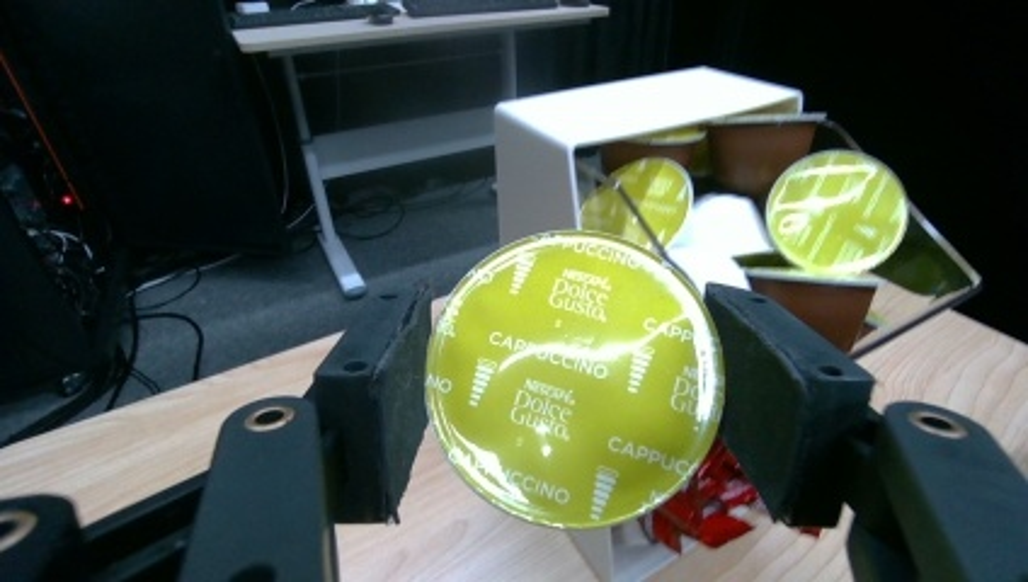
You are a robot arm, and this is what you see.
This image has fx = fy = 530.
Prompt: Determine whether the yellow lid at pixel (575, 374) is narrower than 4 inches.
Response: Yes.

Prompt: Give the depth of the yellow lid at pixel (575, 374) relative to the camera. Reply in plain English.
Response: The distance from the camera to the yellow lid at pixel (575, 374) is 9 centimeters.

